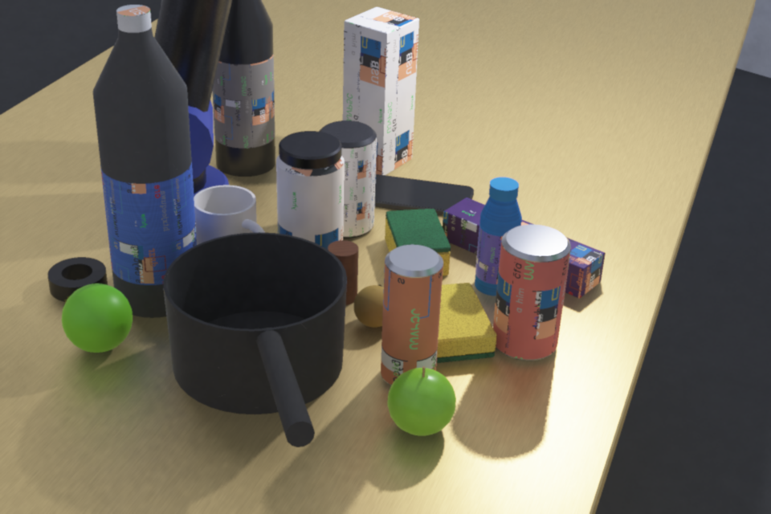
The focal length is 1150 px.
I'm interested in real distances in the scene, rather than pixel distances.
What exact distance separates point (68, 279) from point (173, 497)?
1.101 feet

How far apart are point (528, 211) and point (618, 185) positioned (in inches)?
5.64

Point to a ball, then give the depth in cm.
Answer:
[96, 318], 108.4 cm

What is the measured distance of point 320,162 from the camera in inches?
46.36

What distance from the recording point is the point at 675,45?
1.890 metres

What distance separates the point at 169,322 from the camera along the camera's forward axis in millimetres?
1057

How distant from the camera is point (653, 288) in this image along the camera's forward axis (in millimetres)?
1256

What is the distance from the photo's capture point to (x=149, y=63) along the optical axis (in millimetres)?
1058

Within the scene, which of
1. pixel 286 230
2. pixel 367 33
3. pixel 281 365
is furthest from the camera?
pixel 367 33

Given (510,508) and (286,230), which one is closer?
(510,508)

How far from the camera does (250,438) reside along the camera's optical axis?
1.023m

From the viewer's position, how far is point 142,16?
1044 mm

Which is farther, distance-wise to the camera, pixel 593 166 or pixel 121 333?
pixel 593 166

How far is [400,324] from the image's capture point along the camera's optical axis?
104.8 cm

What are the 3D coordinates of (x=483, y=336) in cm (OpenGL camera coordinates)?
(9.5, -7.8, -112.2)

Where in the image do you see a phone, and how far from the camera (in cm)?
(418, 193), 140.6 cm

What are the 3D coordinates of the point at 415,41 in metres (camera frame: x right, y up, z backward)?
(0.037, 0.265, -1.415)

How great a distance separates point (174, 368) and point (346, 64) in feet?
1.638

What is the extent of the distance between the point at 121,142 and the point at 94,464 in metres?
0.298
